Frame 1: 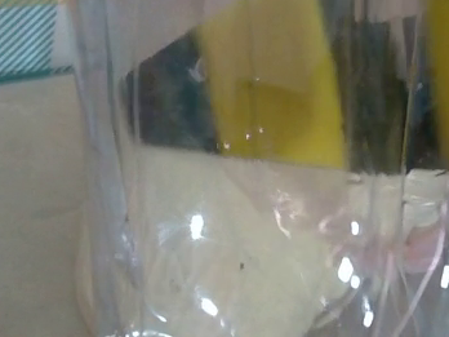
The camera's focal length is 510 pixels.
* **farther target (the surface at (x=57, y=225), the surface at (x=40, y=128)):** surface at (x=40, y=128)
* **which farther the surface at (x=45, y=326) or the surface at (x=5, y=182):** surface at (x=5, y=182)
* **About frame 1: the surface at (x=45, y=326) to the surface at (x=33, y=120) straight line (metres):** 0.248
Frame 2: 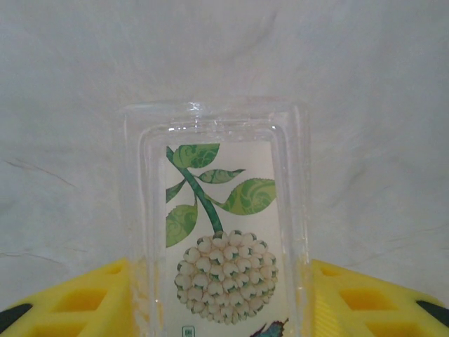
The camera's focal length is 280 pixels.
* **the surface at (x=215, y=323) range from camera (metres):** 0.077
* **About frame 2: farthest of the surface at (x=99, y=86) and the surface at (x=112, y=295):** surface at (x=99, y=86)
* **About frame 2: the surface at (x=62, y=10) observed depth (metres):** 0.208
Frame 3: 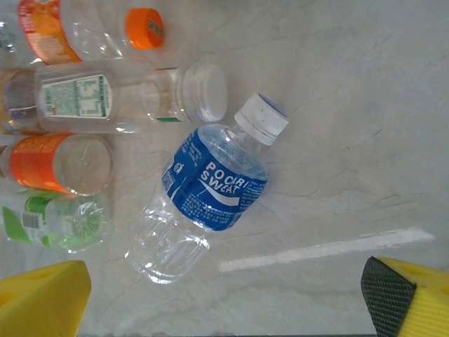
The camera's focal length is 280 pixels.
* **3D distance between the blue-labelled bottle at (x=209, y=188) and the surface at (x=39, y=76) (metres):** 0.180
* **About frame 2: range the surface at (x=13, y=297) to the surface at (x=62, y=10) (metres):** 0.210
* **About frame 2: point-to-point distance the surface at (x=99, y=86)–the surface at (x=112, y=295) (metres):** 0.176
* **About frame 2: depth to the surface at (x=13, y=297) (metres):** 0.184
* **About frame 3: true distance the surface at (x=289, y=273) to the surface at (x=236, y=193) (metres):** 0.090
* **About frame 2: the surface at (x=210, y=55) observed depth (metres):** 0.211
